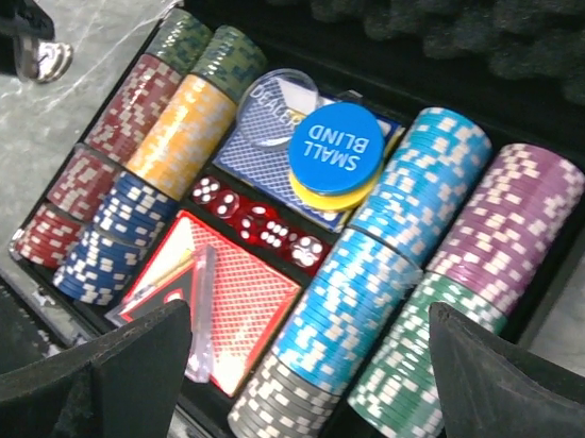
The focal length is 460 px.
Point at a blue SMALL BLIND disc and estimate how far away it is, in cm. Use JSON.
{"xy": [337, 138], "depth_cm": 23.3}
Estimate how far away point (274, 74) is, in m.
0.269
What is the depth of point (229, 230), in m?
0.264
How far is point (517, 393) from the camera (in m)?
0.078
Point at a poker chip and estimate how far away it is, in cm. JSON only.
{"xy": [531, 188], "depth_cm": 18.8}
